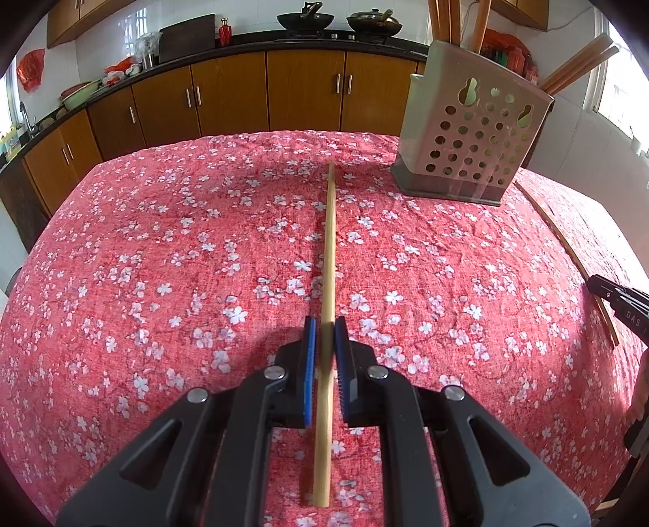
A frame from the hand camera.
- Could you check which is nearer to the camera, pixel (308, 345) or the table at (121, 283)?
- Pixel (308, 345).
- Along the viewing direction, how far away is the utensil holder at (470, 142)? Give it in cm.
- 17.0 cm.
- Is the red flowered tablecloth at (170, 259) more distant from the camera than 30 cm? Answer yes or no.
- No.
- Looking at this photo, is pixel (250, 207) or pixel (220, 98) farther from where the picture was taken?
- Pixel (220, 98).
